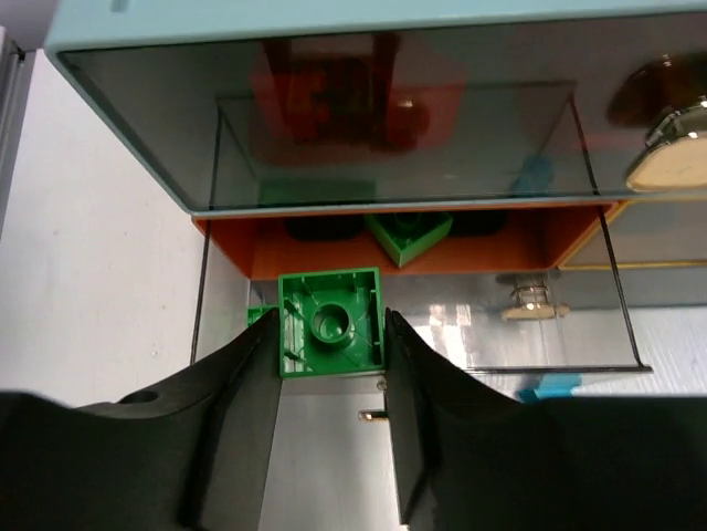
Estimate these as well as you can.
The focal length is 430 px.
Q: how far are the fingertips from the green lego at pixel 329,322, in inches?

approximately 0.4 inches

